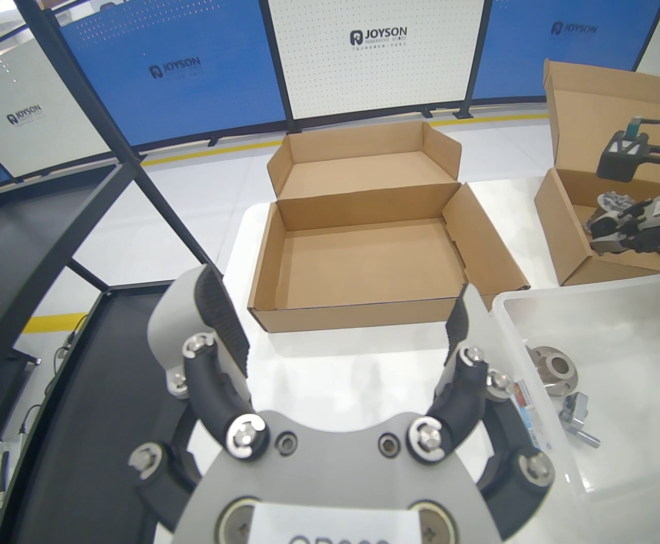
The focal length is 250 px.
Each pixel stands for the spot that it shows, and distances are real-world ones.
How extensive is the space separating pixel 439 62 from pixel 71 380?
8.223 ft

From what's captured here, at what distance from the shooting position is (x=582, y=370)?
265 millimetres

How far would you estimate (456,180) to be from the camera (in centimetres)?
42.0

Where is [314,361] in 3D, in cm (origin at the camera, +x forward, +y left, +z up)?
(31.0, 1.6, -11.1)

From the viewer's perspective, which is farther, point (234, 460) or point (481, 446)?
point (481, 446)

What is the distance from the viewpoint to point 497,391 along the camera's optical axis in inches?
3.05

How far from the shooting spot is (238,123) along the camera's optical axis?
1.846 metres

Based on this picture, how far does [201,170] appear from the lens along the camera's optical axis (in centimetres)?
178.7

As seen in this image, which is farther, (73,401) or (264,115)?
(264,115)

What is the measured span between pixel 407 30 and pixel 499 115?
104.9cm

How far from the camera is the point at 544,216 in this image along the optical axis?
0.401m

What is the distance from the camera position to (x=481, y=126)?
6.063ft

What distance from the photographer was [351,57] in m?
1.606

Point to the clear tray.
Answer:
(594, 319)

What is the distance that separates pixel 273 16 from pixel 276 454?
2.132 meters

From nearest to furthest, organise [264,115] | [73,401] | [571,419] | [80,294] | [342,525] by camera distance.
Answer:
[342,525], [571,419], [73,401], [80,294], [264,115]

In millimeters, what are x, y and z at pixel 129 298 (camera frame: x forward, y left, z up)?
(653, 542, -65)

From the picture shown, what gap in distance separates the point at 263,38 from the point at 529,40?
1838 millimetres
